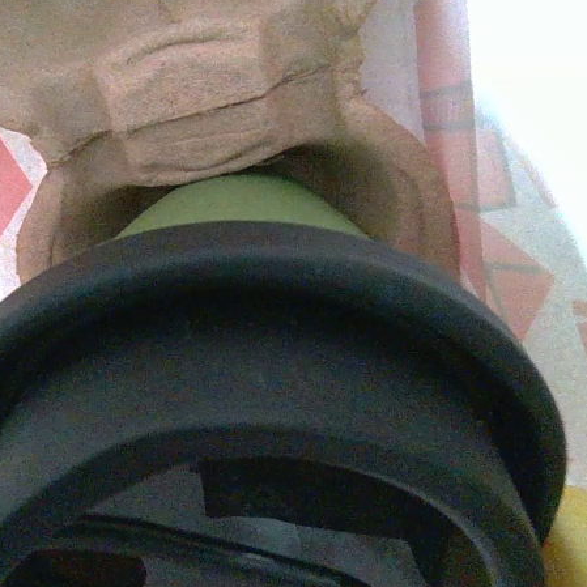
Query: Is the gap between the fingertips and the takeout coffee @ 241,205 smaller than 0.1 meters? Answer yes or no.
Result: Yes.
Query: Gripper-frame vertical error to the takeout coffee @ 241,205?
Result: Up by 4.5 centimeters.
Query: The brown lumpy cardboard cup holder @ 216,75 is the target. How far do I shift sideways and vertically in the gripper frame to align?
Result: Left by 0.6 centimeters, up by 6.8 centimeters.
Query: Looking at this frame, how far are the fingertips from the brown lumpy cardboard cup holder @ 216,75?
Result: 8.8 centimeters.
